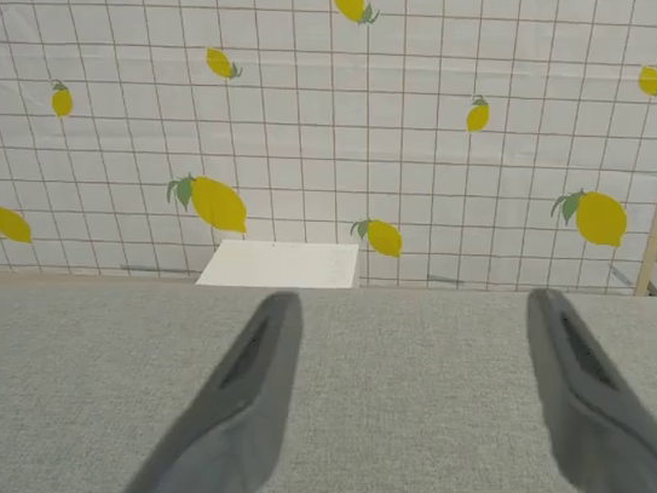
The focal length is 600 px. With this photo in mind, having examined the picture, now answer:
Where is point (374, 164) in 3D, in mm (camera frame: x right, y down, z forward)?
(69, -124, 898)

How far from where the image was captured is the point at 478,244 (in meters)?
0.94

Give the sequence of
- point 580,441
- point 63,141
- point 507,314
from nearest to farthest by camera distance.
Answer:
point 580,441
point 507,314
point 63,141

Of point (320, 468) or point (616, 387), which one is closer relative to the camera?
point (616, 387)

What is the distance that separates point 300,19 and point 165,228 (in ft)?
1.30

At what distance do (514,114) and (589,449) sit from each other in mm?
808

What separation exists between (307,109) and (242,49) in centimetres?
11.8

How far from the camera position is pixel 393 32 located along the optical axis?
2.653ft

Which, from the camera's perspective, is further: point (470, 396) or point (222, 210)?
point (222, 210)

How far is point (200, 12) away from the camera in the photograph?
0.83 m

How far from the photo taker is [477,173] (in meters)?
0.89

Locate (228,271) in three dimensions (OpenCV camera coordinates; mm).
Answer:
(-149, 38, 910)

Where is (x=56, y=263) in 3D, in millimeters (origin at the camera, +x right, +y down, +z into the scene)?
(-455, 29, 1048)

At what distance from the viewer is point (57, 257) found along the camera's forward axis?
104.3 cm

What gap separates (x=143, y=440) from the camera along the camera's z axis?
30.2 centimetres

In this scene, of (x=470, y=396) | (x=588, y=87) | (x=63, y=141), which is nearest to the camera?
(x=470, y=396)

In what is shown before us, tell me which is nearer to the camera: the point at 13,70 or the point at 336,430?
the point at 336,430

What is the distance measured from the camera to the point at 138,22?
84.3 centimetres

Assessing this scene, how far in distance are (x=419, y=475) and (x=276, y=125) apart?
0.69 meters

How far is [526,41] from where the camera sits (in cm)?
79.1

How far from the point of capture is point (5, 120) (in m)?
0.94

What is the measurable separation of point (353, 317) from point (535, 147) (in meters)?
0.57

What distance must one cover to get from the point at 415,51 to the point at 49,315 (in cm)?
58.8
